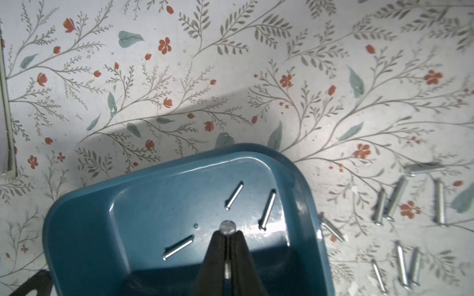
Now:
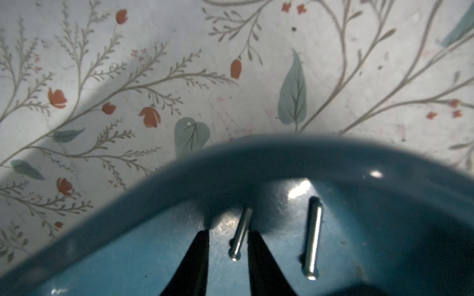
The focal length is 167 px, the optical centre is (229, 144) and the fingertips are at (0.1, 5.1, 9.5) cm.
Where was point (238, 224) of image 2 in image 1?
[233, 192]
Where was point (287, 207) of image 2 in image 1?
[259, 189]
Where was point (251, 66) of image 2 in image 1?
[260, 121]
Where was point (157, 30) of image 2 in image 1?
[226, 92]
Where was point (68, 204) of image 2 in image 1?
[147, 155]
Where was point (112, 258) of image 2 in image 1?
[158, 192]
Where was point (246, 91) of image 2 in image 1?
[256, 130]
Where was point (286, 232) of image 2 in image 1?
[255, 204]
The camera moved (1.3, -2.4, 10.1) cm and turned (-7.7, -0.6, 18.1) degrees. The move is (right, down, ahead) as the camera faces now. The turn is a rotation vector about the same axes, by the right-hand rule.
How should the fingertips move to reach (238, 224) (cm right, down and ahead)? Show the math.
Match in image 1: (233, 192)
Lens distortion: small
Corrected for the turn = (233, 192) rotated by (7.7, 0.6, -18.1) degrees = (245, 165)
Shift in y = 165 - 224 = -59 px
Pixels from centre = 165 - 144 = 21 px
Depth = (focal length × move down - pixels from centre × move ahead) / shift = (167 × (-2.4) - 21 × 10.1) / (-59) = (-400.8 - 212.1) / (-59) = -612.9 / (-59) = 10.4 cm
Right of the camera ≈ 0.5 cm
Down from the camera ≈ 4.6 cm
Offset = (right, down, depth) - fingertips = (0.5, 4.6, 10.4) - (0.1, 5.1, 9.5) = (0.4, -0.5, 0.9) cm
If I closed now, would that point be between the fingertips? maybe
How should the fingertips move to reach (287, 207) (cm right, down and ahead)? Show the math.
Match in image 1: (259, 189)
Lens distortion: small
Corrected for the turn = (259, 189) rotated by (7.7, 0.6, -18.1) degrees = (269, 155)
Shift in y = 155 - 207 = -52 px
Pixels from centre = 155 - 144 = 11 px
Depth = (focal length × move down - pixels from centre × move ahead) / shift = (167 × (-2.4) - 11 × 10.1) / (-52) = (-400.8 - 111.1) / (-52) = -511.9 / (-52) = 9.8 cm
Right of the camera ≈ 3.4 cm
Down from the camera ≈ 3.4 cm
Offset = (right, down, depth) - fingertips = (3.4, 3.4, 9.8) - (0.1, 5.1, 9.5) = (3.3, -1.7, 0.3) cm
If I closed now, would that point be between the fingertips? maybe
